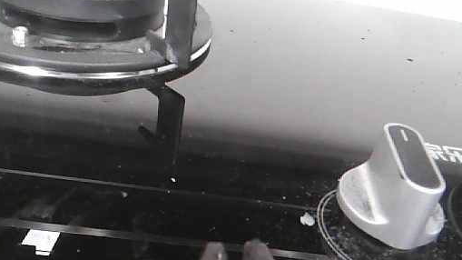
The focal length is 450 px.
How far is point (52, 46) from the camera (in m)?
0.270
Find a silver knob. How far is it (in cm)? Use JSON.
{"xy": [388, 195], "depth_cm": 16.8}
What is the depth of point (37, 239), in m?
0.163
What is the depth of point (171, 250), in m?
0.169
